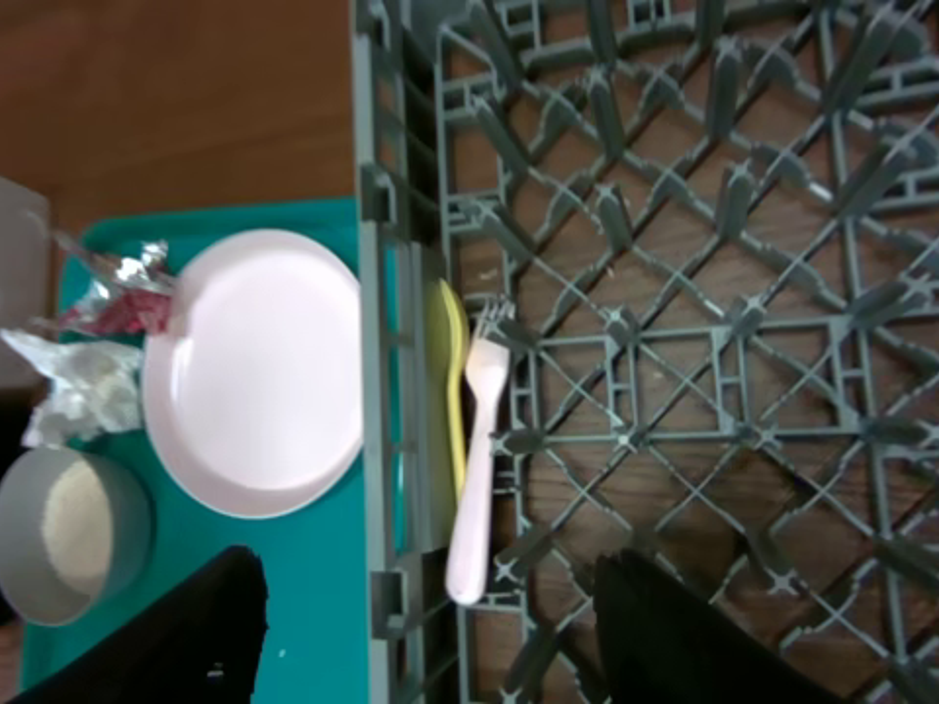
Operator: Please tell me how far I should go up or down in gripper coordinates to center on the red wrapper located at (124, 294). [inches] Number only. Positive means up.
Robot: -2.9
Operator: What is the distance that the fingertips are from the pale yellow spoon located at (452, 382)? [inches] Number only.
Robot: 9.8
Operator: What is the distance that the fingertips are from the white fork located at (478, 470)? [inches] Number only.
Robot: 9.4
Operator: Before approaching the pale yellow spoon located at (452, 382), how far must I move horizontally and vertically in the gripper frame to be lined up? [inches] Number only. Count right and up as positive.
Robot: (0.5, -3.4)
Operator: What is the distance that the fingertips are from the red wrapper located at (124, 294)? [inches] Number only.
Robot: 15.7
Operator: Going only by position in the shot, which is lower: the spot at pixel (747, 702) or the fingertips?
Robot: the spot at pixel (747, 702)
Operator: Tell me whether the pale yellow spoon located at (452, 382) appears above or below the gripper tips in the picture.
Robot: above
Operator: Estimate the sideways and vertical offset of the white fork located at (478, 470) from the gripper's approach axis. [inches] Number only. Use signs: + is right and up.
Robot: (1.0, -4.9)
